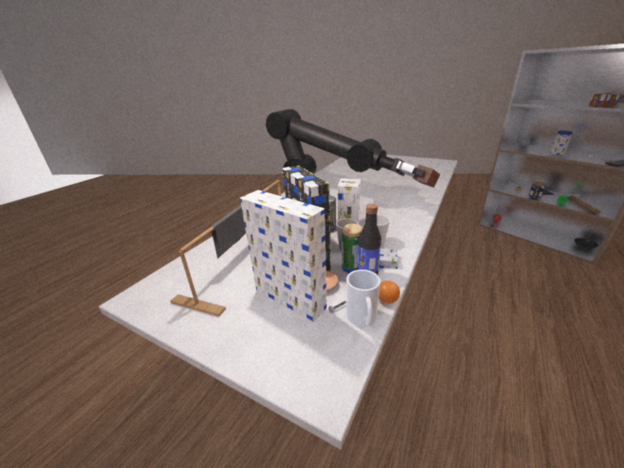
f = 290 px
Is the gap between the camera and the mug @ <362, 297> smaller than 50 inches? Yes.
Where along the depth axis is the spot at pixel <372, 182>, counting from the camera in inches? 62.3 inches.
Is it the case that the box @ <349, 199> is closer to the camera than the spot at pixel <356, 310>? No.
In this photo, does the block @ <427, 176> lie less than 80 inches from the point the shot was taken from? Yes.
